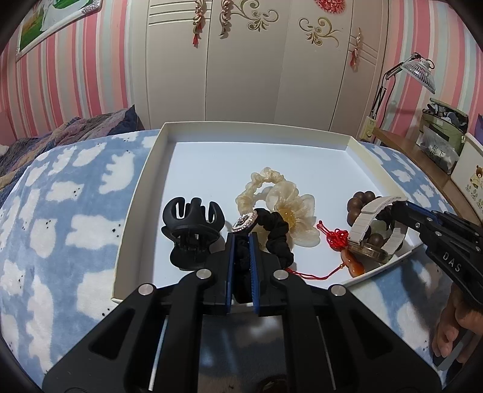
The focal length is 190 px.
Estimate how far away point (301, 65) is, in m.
0.78
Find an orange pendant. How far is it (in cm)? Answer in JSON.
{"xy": [350, 259], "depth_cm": 14.8}
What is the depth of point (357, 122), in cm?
105.4
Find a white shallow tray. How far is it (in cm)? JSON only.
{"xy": [141, 187], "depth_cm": 15.6}
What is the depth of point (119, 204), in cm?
17.3
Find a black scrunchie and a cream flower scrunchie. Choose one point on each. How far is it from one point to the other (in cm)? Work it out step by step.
Black scrunchie: at (275, 229), depth ≈ 14.3 cm
Cream flower scrunchie: at (280, 199), depth ≈ 16.0 cm
Difference in the image plane ≈ 2.4 cm
Depth difference = 16.0 - 14.3 = 1.7 cm
Straight-line distance = √(difference in the image plane² + depth difference²) = √(2.4² + 1.7²) = 2.9 cm
